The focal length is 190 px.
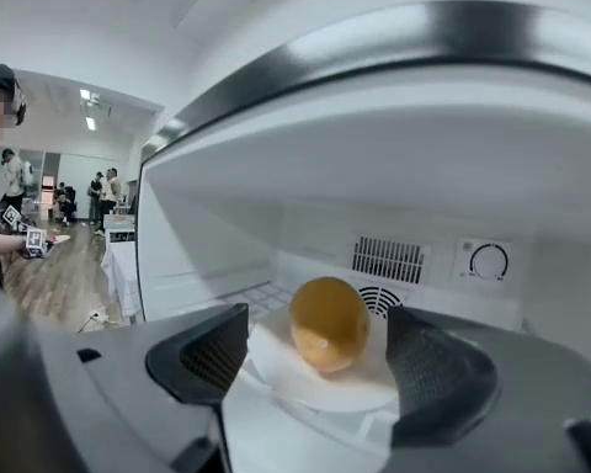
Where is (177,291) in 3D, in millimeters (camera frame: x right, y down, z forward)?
(-133, 64, 192)

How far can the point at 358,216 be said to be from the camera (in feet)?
0.806

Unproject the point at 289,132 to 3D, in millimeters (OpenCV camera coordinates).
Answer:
(-2, -39, 63)

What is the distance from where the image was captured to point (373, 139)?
0.059 m

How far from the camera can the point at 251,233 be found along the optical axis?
0.260 meters

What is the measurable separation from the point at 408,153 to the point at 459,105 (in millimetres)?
33

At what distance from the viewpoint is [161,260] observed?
175 mm

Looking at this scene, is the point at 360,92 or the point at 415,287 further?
the point at 415,287

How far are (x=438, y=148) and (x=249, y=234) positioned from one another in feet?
0.776

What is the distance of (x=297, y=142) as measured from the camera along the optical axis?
69mm

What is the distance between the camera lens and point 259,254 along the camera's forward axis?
0.277m

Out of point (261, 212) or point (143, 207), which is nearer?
point (143, 207)

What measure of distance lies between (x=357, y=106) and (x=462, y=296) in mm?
267

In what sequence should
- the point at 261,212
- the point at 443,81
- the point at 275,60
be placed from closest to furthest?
the point at 443,81 < the point at 275,60 < the point at 261,212

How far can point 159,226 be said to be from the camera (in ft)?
0.551

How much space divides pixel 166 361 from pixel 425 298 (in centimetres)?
27.1

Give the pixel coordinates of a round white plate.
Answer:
(281, 387)

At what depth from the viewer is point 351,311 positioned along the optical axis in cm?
12.2
